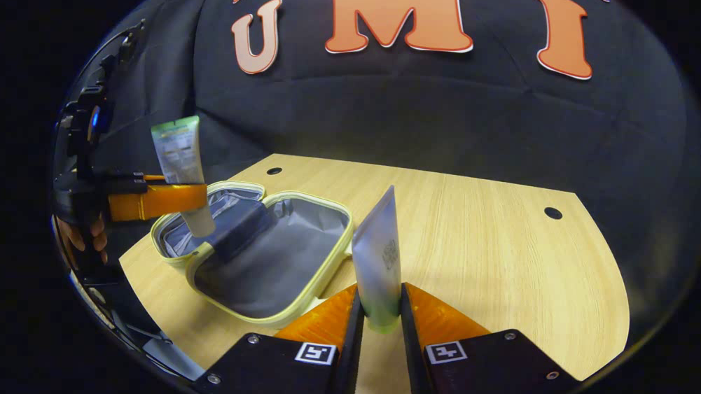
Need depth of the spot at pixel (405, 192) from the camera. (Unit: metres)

Depth: 0.568 m.

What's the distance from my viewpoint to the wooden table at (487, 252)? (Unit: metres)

About 0.354 m.

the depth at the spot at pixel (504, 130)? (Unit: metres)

Roughly 0.458 m.

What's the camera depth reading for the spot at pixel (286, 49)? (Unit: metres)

Its depth is about 0.531 m.

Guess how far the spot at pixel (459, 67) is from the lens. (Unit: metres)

The spot at pixel (459, 67) sits about 0.404 m away.

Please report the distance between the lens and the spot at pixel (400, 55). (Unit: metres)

Maybe 0.443 m.

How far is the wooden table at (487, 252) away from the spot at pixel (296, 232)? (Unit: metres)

Roughly 0.363 m.

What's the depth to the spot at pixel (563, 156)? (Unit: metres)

The camera is 0.407 m from the spot at pixel (563, 156).

